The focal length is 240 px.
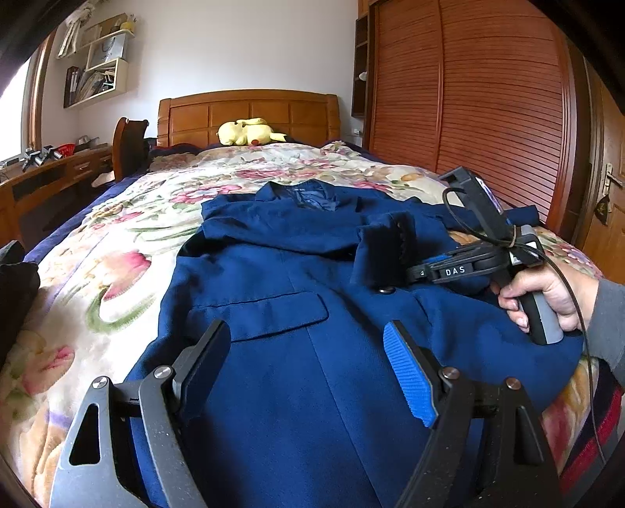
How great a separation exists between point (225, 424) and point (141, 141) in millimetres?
1497

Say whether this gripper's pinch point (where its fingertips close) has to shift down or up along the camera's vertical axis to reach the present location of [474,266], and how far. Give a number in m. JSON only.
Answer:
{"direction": "up", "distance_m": 0.031}

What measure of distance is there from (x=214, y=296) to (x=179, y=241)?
0.18 metres

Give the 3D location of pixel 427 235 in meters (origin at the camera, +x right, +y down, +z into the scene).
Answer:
(0.204, -0.047, 0.367)

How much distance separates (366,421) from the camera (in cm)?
11.8

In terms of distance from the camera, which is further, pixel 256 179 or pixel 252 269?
pixel 256 179

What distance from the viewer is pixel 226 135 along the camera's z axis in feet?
4.31

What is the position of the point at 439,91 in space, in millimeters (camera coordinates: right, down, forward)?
(632, -814, 792)

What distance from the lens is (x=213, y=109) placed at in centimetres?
133.9

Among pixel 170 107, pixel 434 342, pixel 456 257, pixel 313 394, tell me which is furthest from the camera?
pixel 170 107

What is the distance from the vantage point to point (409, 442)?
0.10m

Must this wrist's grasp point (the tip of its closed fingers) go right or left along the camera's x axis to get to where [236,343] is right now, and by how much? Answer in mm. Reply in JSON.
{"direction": "left", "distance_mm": 53}

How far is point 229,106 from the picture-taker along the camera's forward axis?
4.480 ft

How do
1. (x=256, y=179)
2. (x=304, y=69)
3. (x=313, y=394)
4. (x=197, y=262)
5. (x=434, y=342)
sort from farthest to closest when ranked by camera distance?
(x=304, y=69) > (x=256, y=179) > (x=197, y=262) > (x=434, y=342) > (x=313, y=394)

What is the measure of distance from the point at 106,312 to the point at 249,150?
1308mm

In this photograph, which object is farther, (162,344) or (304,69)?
(304,69)

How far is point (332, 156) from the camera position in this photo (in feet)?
4.15

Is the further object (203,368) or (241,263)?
(241,263)

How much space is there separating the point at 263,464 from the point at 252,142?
155.8 centimetres

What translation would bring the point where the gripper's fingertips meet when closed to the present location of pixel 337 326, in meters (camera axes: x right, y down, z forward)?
(0.025, 0.015, 0.053)

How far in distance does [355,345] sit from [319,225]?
0.24m

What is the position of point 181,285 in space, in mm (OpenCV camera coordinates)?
(-126, 23, 219)

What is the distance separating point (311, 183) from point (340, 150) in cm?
104.3

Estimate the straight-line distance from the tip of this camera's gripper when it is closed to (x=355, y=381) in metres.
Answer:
0.06

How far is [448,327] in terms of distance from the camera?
179mm

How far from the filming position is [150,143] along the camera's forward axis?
4.177ft

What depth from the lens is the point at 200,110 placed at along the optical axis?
4.299 feet
